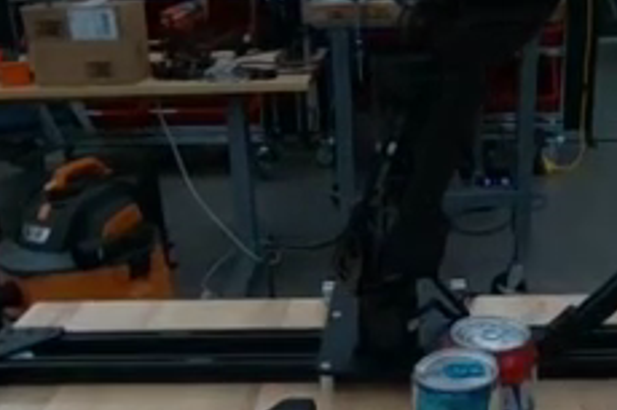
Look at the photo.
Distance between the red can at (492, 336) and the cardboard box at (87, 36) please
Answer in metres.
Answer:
2.38 m.
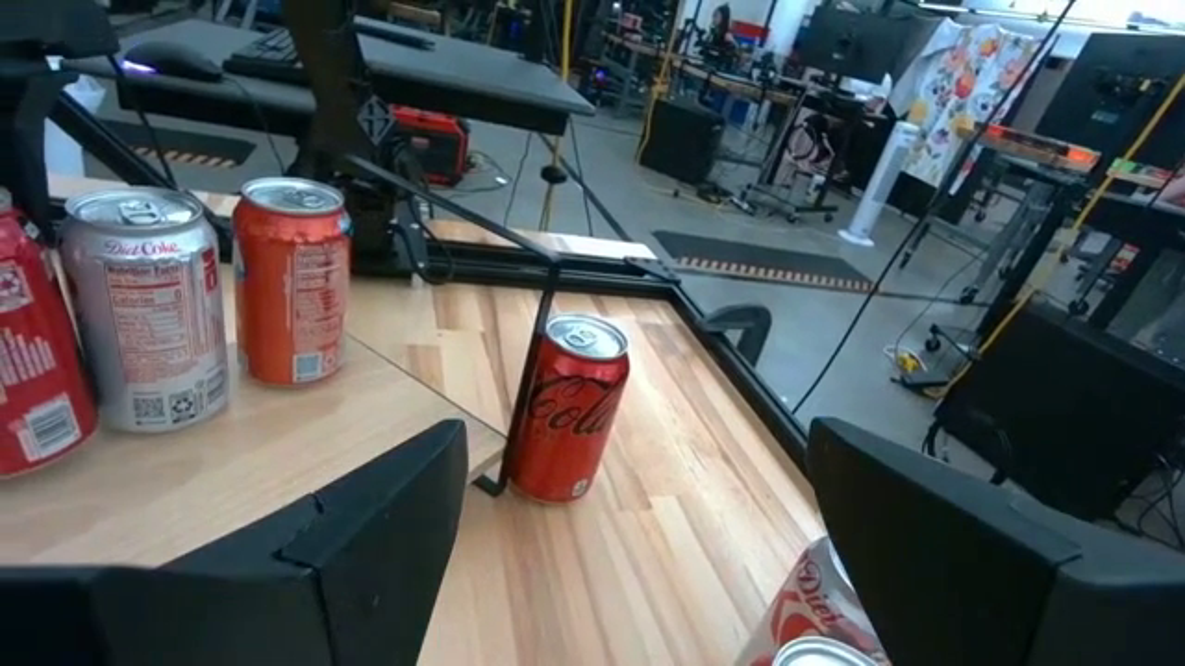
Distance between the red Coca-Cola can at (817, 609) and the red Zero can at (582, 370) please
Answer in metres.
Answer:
0.18 m.
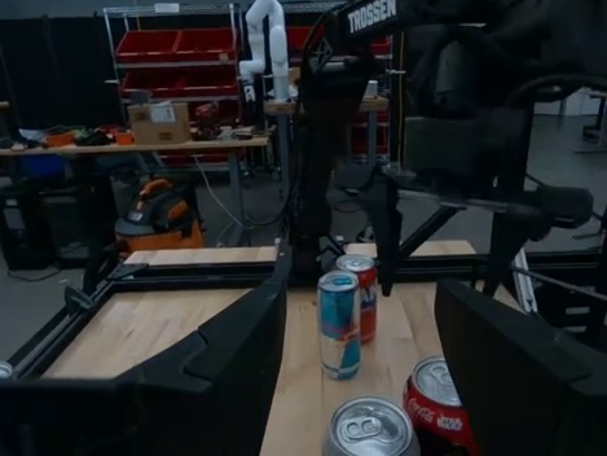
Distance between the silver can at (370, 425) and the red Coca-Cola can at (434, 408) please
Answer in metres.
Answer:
0.06 m.
